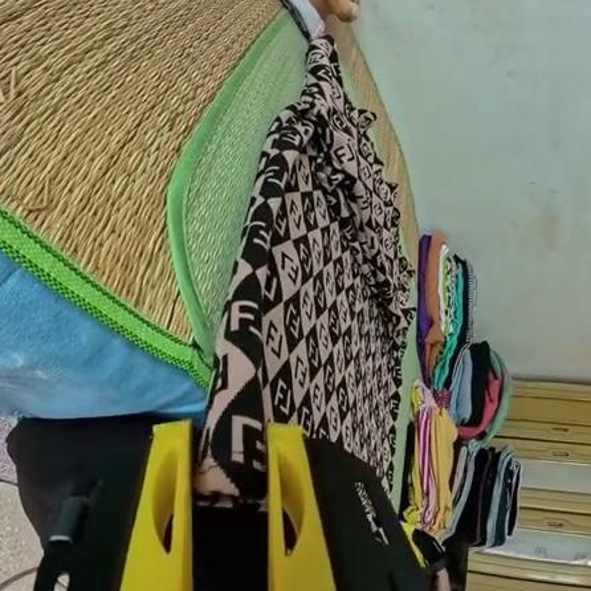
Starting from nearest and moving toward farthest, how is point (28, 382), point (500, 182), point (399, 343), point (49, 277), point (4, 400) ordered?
point (49, 277) → point (28, 382) → point (4, 400) → point (399, 343) → point (500, 182)

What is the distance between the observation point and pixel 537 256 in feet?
4.85

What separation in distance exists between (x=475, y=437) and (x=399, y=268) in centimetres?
129.0

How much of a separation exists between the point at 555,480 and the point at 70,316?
8.207ft

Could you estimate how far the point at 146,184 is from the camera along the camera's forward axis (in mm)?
228

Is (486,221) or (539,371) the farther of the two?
(539,371)

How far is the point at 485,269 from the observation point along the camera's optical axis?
64.46 inches

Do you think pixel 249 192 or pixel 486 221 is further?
pixel 486 221

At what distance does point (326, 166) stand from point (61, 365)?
1.409 ft

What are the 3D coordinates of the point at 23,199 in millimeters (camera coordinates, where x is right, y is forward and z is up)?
(-120, 146, 56)

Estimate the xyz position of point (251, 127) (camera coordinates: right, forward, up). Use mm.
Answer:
(-38, 371, 171)

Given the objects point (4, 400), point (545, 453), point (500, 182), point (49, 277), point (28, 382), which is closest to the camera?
point (49, 277)

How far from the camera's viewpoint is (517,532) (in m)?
1.67

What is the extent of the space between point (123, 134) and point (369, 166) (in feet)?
1.91

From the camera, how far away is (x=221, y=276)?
0.27m

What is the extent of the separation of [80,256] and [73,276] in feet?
0.04

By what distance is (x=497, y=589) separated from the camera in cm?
152.1

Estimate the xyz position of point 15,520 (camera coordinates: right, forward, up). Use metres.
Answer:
(-0.597, 0.525, -0.430)

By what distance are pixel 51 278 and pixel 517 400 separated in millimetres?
2535

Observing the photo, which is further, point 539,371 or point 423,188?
point 539,371

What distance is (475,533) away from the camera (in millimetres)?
1329

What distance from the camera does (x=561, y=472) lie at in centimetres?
175.6

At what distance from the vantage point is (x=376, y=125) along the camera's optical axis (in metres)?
1.01
